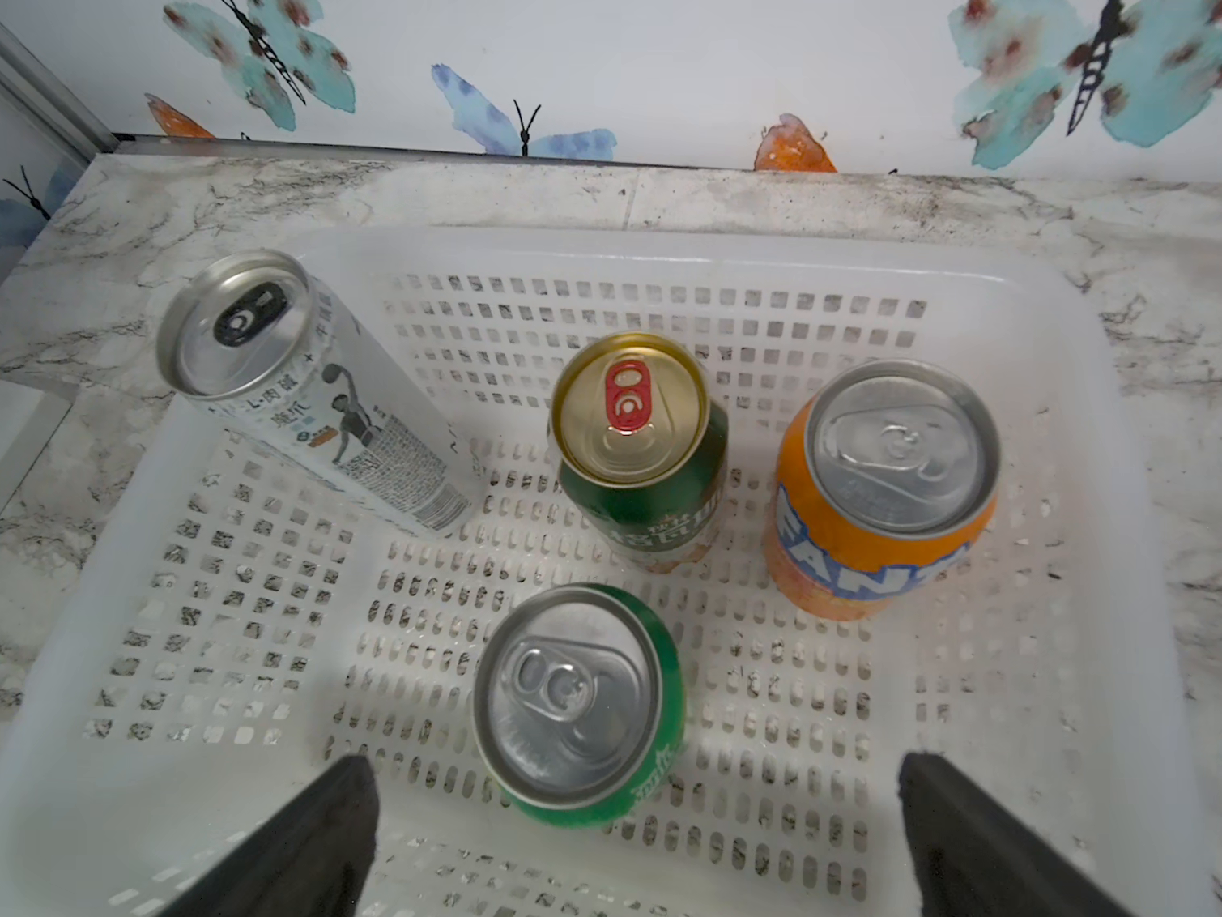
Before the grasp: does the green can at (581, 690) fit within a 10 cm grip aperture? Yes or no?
yes

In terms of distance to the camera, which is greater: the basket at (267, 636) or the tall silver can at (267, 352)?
the basket

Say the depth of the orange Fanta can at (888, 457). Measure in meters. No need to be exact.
approx. 0.16 m

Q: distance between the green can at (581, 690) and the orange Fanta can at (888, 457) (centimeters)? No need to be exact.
approx. 11 cm

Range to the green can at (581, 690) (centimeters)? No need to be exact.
approx. 15 cm

